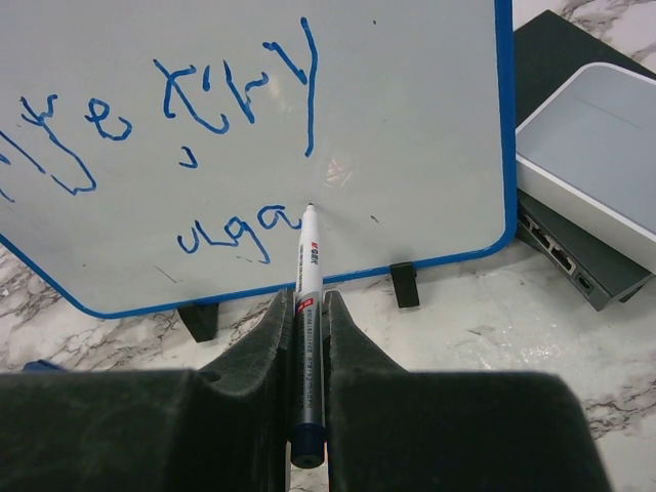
Would you say the spot at (473, 367) is behind the spot at (277, 395), depth-wise, from the camera's view? Return a boolean.
true
Would you say the spot at (501, 190) is behind the spot at (275, 243), depth-wise, from the camera's view? Return a boolean.
false
Would you say the spot at (558, 22) is behind the spot at (509, 189), depth-wise, from the camera's view? Return a boolean.
true
Could you estimate how far the spot at (282, 74) is from the camera, in centimetres?
approximately 16.6 centimetres
The spot at (275, 243) from the spot at (509, 189), distance, in centimetres?
approximately 12.8 centimetres
